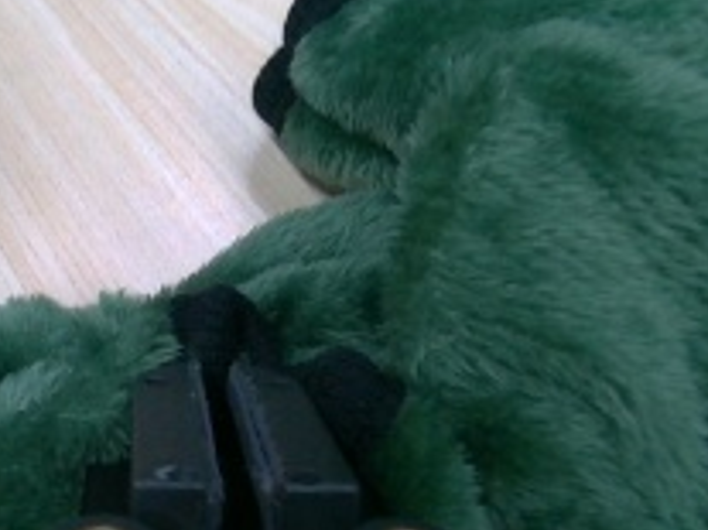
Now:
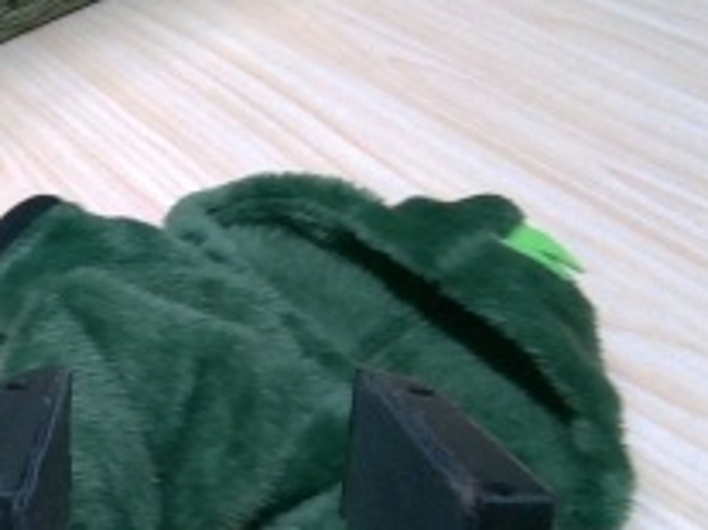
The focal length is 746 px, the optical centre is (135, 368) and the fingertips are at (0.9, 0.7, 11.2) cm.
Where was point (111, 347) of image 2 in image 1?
[627, 170]
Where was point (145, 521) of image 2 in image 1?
[686, 508]
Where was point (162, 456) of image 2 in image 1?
out of view
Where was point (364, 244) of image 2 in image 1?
out of view
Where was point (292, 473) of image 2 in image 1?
out of view
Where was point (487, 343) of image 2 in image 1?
out of view
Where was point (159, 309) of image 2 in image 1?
out of view
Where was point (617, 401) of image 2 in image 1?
out of view
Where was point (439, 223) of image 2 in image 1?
out of view
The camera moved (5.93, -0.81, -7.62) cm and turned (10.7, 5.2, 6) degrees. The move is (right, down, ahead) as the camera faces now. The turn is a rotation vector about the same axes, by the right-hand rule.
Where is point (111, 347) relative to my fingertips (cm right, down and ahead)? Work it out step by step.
In image 1: (627, 170)
Lens distortion: small
Corrected for the turn = (627, 170) rotated by (-10.7, -5.2, -6) degrees = (506, 278)
Disparity in x = 506 - 111 = 395 px
Pixels from centre = 506 - 135 = 371 px
Depth = (focal length * move right - pixels from centre * move ahead) / disparity = (746 * 5.93 - 371 * (-7.62)) / 395 = (4423.78 - (-2827.02)) / 395 = 7250.8 / 395 = 18.4 cm
Right of the camera = (x - centre x) * depth / focal length = (111 - 135) * 18.4 / 746 = -0.6 cm
Down from the camera = (y - centre y) * depth / focal length = (347 - 368) * 18.4 / 746 = -0.5 cm
From the fingertips = (right, down, depth) - fingertips = (-0.6, -0.5, 18.4) - (0.9, 0.7, 11.2) = (-1.5, -1.2, 7.2) cm
Between the fingers? no
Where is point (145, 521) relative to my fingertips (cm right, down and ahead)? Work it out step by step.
In image 1: (686, 508)
Lens distortion: small
Corrected for the turn = (686, 508) rotated by (-10.7, -5.2, -6) degrees = (628, 590)
Disparity in x = 628 - 145 = 483 px
Pixels from centre = 628 - 135 = 493 px
Depth = (focal length * move right - pixels from centre * move ahead) / disparity = (746 * 5.93 - 493 * (-7.62)) / 483 = (4423.78 - (-3756.66)) / 483 = 8180.44 / 483 = 16.9 cm
Right of the camera = (x - centre x) * depth / focal length = (145 - 135) * 16.9 / 746 = 0.2 cm
Down from the camera = (y - centre y) * depth / focal length = (521 - 368) * 16.9 / 746 = 3.5 cm
From the fingertips = (right, down, depth) - fingertips = (0.2, 3.5, 16.9) - (0.9, 0.7, 11.2) = (-0.7, 2.8, 5.7) cm
Between the fingers? no
